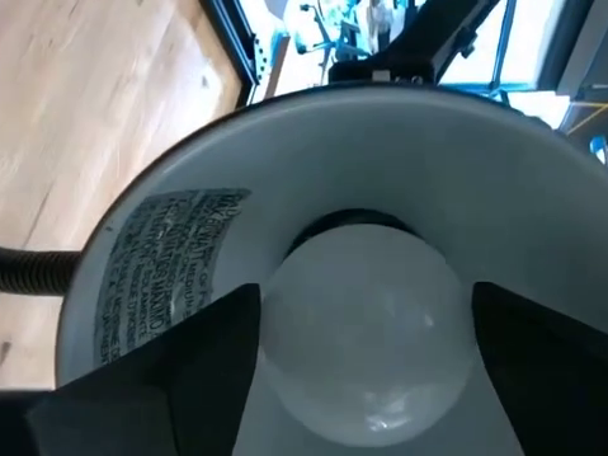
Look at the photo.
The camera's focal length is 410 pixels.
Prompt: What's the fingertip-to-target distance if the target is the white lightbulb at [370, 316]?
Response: 5 millimeters.

